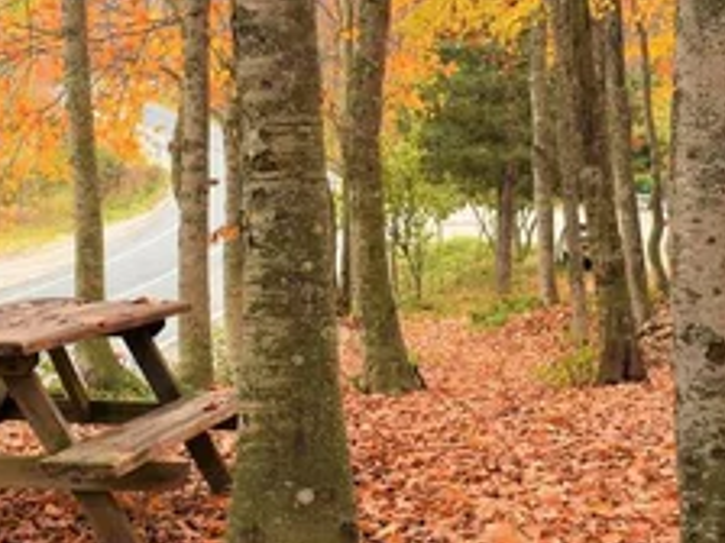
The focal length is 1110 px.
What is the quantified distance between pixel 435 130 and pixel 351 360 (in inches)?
478

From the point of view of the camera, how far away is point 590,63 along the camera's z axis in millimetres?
10396

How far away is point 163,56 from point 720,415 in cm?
1346

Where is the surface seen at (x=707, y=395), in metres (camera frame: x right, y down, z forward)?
(1.02, 0.36, 3.54)

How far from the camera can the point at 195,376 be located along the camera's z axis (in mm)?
10868

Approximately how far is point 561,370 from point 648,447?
3.38m

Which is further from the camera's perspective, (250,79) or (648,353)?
(648,353)

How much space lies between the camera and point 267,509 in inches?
145

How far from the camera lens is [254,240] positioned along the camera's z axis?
362 cm

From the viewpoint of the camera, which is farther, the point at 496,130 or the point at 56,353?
the point at 496,130

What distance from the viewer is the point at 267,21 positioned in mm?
3547

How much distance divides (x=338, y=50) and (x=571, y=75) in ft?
35.1

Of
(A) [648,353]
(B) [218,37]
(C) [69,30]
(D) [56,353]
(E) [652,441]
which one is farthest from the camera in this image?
(B) [218,37]

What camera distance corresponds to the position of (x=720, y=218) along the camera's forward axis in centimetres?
345

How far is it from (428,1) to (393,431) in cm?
937

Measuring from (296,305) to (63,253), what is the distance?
29.1 meters

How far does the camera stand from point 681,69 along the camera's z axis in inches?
137

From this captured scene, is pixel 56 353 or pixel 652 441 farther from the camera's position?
pixel 652 441

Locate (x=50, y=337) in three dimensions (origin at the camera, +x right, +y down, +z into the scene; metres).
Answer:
(-1.50, 0.32, 5.29)

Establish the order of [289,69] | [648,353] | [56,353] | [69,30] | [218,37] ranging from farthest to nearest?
[218,37], [648,353], [69,30], [56,353], [289,69]

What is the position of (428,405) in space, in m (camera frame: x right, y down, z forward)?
(0.52, 1.07, 9.43)

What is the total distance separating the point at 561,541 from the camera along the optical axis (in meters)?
5.52

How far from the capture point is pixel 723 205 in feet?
11.3
